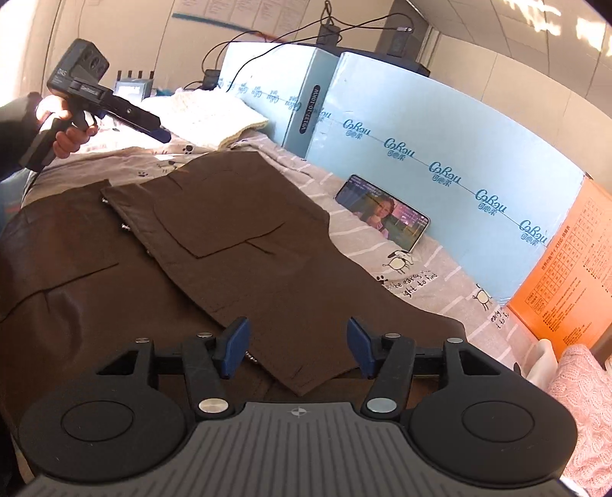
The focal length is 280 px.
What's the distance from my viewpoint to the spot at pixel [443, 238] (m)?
About 0.430 m.
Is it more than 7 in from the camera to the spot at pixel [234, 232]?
yes
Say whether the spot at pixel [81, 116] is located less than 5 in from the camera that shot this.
no
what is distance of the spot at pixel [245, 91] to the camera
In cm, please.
The spot at pixel [245, 91] sits about 71.1 cm away.
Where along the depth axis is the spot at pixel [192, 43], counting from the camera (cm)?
Around 166.4 cm.
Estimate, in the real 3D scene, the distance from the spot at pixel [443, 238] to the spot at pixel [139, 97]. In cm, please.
Roughly 95.9 cm.
